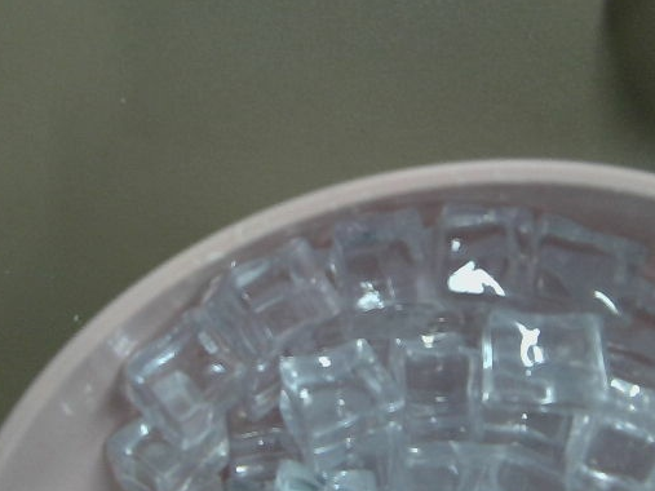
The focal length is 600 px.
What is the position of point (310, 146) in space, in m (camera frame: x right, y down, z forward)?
(-0.005, -0.031, 0.188)

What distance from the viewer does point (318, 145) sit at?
188 mm

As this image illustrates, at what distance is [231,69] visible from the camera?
0.183m

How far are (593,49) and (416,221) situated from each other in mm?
93

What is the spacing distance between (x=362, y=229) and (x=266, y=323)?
0.103 feet

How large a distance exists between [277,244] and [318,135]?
62mm

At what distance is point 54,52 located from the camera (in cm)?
18.1

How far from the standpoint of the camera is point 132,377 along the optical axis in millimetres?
132

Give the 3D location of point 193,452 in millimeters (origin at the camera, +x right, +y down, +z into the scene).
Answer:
(-32, 49, 141)

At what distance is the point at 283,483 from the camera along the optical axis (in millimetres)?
143

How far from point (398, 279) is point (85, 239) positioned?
0.353 ft

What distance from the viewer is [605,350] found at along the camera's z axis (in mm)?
142

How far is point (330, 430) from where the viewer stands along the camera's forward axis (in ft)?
0.470

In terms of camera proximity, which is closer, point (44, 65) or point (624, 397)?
point (624, 397)

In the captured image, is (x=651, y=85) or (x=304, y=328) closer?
(x=304, y=328)

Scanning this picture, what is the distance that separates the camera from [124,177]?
0.188 meters

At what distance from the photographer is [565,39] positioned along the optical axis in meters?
0.184

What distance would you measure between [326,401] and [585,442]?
61 millimetres

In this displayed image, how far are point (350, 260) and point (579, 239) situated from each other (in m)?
0.052

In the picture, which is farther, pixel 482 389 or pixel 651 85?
pixel 651 85

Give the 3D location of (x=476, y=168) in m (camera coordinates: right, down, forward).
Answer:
(0.023, -0.012, 0.091)
